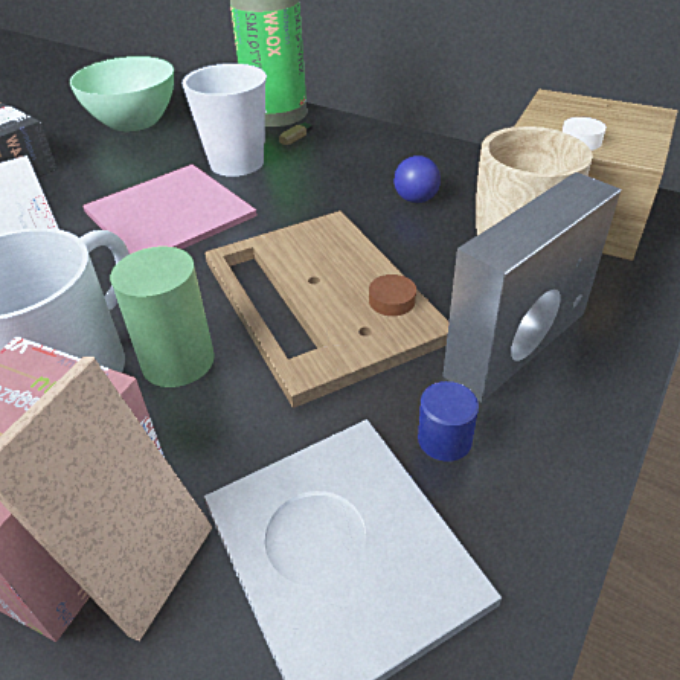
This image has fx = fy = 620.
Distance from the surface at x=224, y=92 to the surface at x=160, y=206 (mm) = 137
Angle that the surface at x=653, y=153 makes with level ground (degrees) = 0
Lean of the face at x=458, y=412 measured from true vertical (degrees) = 89
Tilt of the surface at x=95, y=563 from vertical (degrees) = 19
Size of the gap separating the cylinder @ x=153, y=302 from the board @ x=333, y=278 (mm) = 27
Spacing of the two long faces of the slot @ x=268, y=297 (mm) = 25
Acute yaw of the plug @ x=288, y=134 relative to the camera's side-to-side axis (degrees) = 53
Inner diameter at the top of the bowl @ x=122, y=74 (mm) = 104
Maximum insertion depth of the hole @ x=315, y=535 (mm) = 4
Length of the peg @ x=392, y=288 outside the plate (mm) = 11
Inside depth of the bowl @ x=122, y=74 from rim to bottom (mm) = 48
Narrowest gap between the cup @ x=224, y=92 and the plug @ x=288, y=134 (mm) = 28
